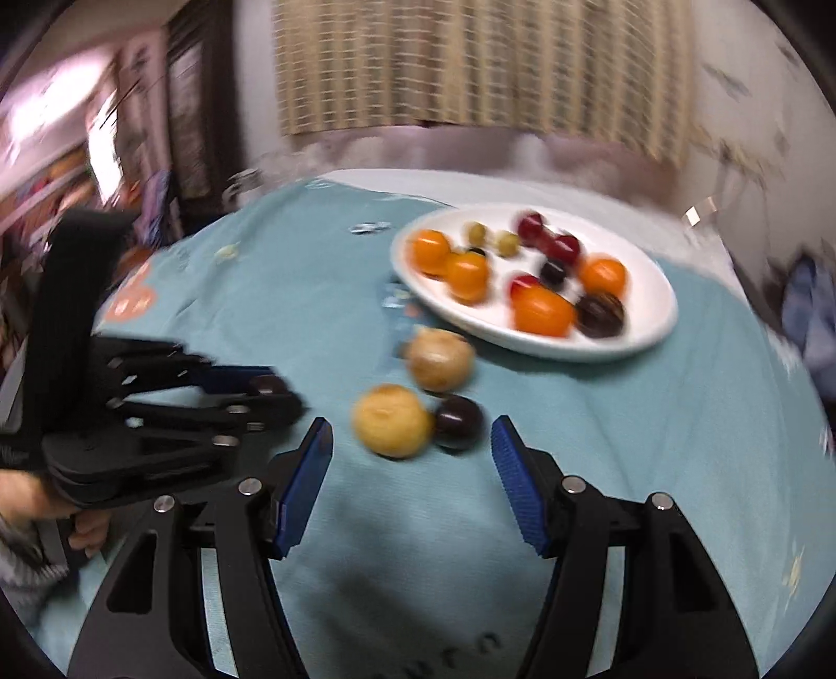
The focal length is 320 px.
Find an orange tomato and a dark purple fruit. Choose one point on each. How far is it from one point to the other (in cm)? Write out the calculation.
Orange tomato: at (541, 312), depth ~ 18.6 cm
Dark purple fruit: at (460, 420), depth ~ 15.1 cm
Gap in the image plane ~ 7.9 cm
Depth gap = 18.6 - 15.1 = 3.5 cm
Straight-line distance = sqrt(gap in the image plane**2 + depth gap**2) = sqrt(7.9**2 + 3.5**2) = 8.6 cm
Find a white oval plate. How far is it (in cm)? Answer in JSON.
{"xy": [648, 300], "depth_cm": 22.4}
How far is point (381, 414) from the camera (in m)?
0.15
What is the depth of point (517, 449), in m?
0.09
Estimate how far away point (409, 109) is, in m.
0.77
